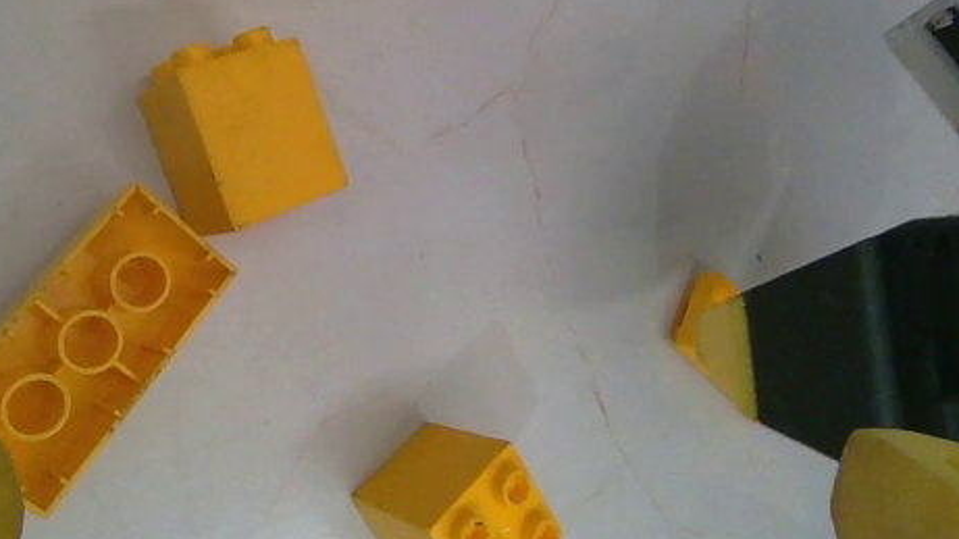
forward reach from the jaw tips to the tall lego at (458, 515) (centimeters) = 7.3
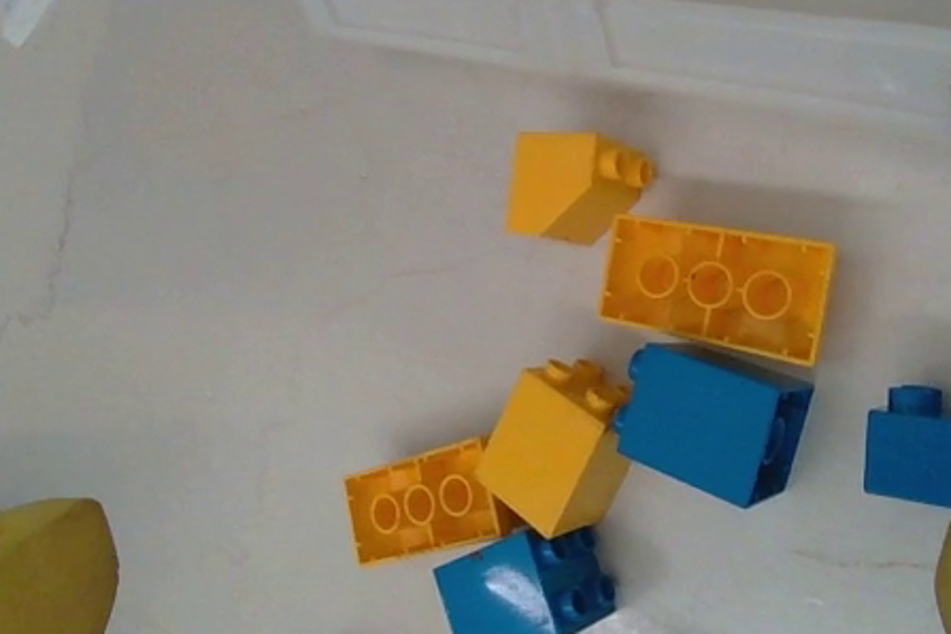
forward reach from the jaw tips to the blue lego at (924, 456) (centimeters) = 7.6
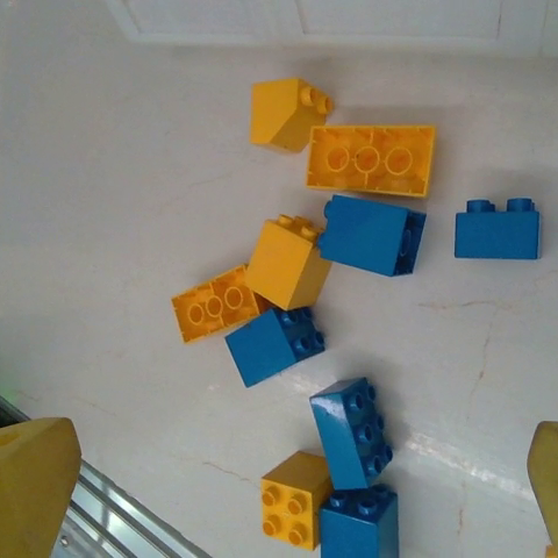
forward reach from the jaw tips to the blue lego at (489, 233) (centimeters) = 10.5
